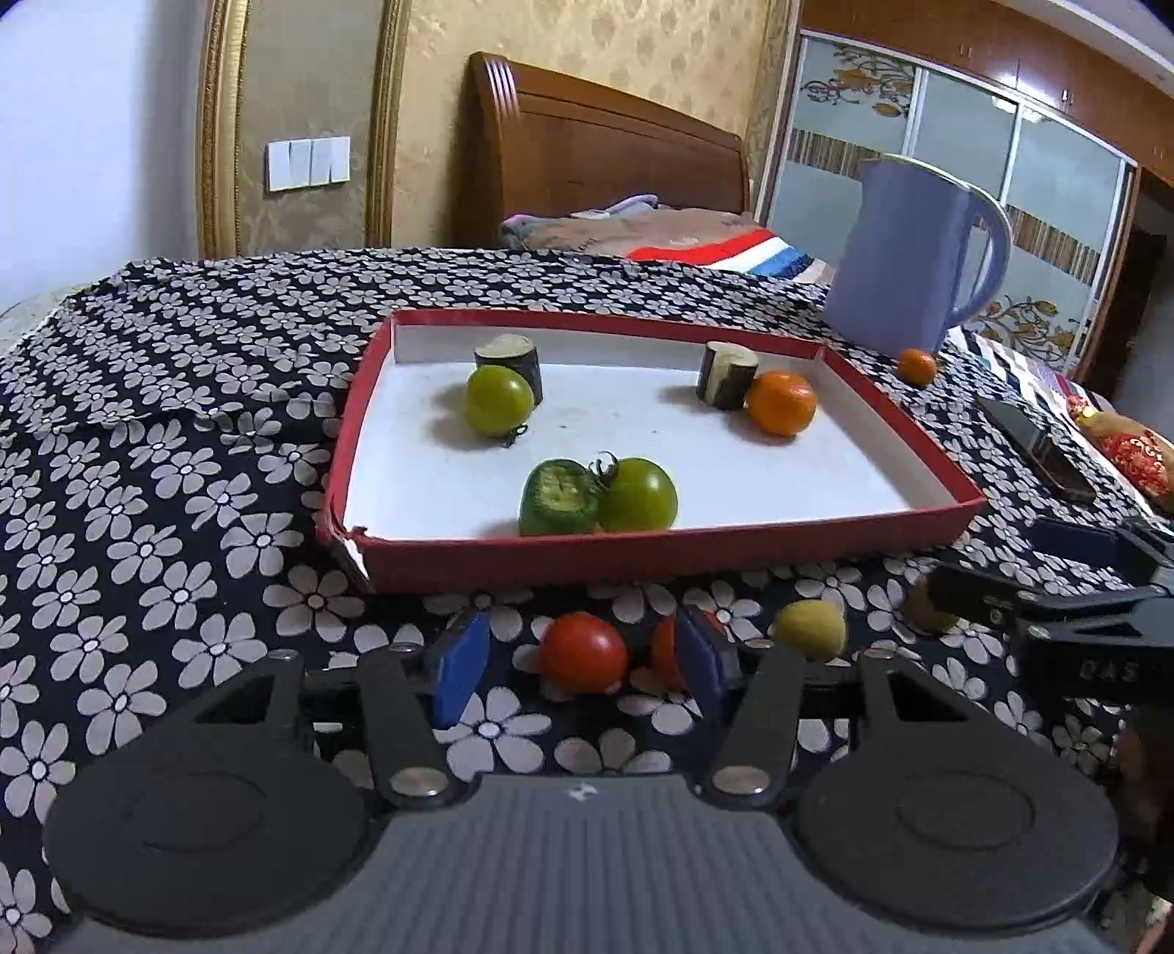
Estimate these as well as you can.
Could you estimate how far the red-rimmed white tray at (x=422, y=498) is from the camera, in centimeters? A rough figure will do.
About 23 centimeters
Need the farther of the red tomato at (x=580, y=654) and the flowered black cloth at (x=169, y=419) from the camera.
The flowered black cloth
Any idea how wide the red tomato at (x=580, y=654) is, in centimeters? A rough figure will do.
About 3 centimeters
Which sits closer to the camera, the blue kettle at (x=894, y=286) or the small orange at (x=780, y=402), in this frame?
The small orange
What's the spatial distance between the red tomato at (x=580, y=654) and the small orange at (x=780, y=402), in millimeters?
About 215 millimeters
